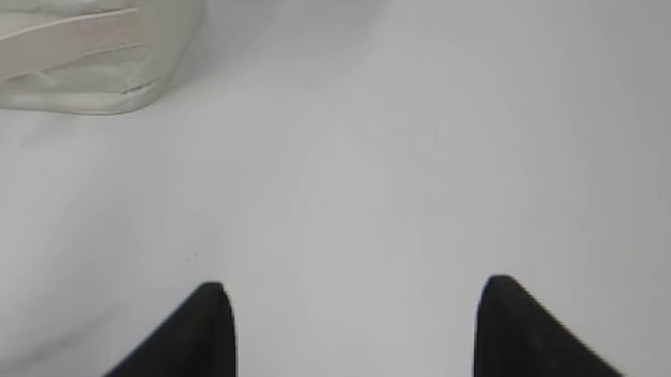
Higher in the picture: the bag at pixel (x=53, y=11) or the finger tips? The bag at pixel (x=53, y=11).
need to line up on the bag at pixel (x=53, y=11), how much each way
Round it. Left by 6 inches and up by 0 inches.
